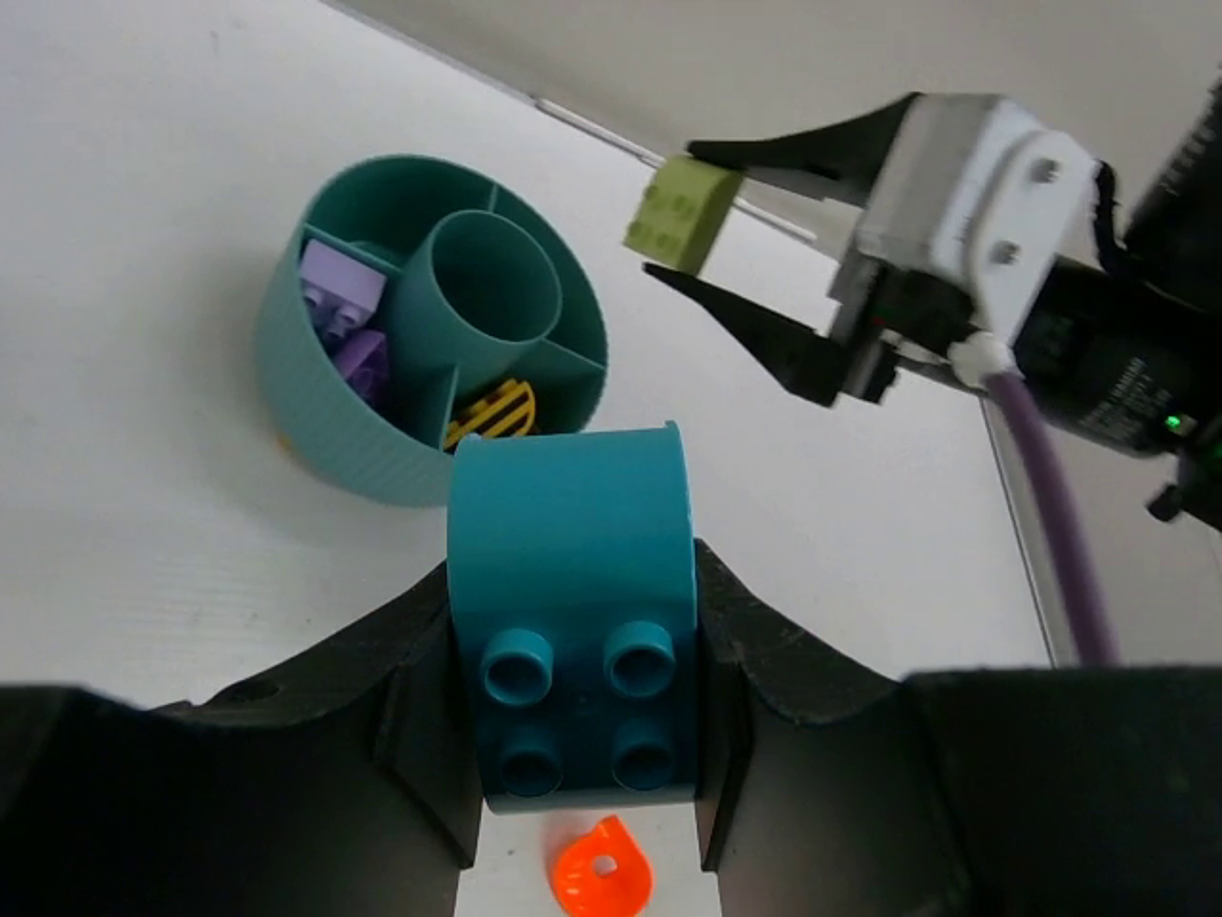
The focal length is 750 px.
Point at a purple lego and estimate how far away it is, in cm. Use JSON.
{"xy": [340, 291], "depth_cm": 29.2}
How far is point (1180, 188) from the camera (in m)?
0.22
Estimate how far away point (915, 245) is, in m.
0.18
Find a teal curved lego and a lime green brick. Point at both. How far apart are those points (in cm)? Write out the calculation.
Teal curved lego: at (569, 562), depth: about 9.9 cm
Lime green brick: at (690, 195), depth: about 30.4 cm
Offset in the image plane: about 12.9 cm
Depth offset = 30.4 - 9.9 = 20.5 cm
Total distance = sqrt(offset in the image plane^2 + depth offset^2) = sqrt(12.9^2 + 20.5^2) = 24.2 cm
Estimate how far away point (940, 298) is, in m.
0.18
